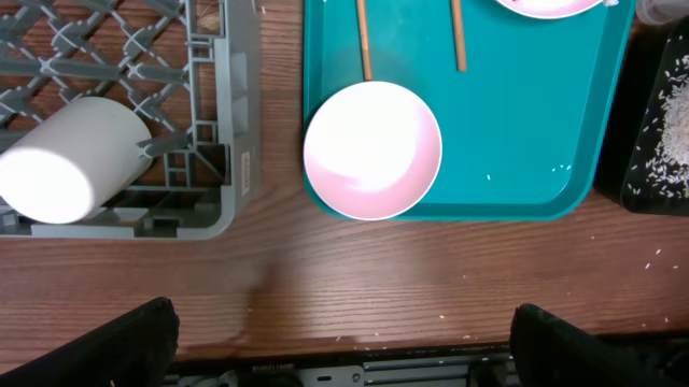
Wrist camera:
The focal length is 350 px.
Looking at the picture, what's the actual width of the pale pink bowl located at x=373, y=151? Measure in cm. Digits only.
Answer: 11.9
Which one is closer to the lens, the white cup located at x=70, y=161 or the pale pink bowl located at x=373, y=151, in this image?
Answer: white cup
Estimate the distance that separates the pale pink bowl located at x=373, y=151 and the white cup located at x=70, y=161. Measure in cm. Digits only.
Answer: 23.1
